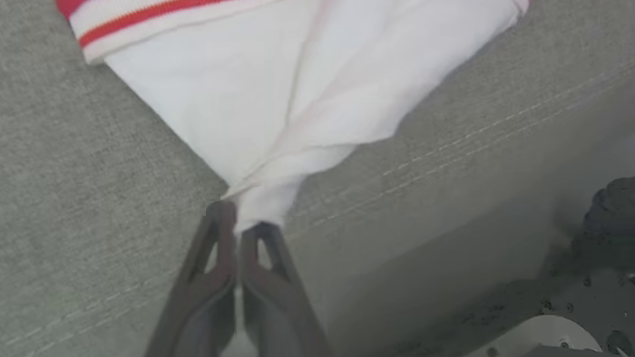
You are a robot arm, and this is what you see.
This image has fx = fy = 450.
which of the spot at pixel (x=82, y=33) and the spot at pixel (x=487, y=74) does the camera see from farther away
=> The spot at pixel (x=487, y=74), I'd say.
Please identify which of the spot at pixel (x=352, y=221) and the spot at pixel (x=200, y=114) is nearest the camera.
=> The closer one is the spot at pixel (x=200, y=114).
Please compute the straight-line distance between the spot at pixel (x=141, y=4) and the spot at pixel (x=200, y=114). Round it.
=> Somewhere around 4 centimeters.
What distance is the spot at pixel (x=141, y=4) from the camera at? Round it.
=> Approximately 13 centimeters.
Work out how far the spot at pixel (x=487, y=74) is from the spot at pixel (x=352, y=221). Round it.
=> Close to 8 centimeters.
What depth does the camera see the spot at pixel (x=98, y=20) at? Round it.
=> Approximately 13 centimeters.
Checking: how far is the spot at pixel (x=388, y=54) from the spot at pixel (x=98, y=20)? Round it.
=> Approximately 9 centimeters.
I want to know how far the spot at pixel (x=388, y=54) is from the camera. Round it.
=> 14 centimeters, roughly.
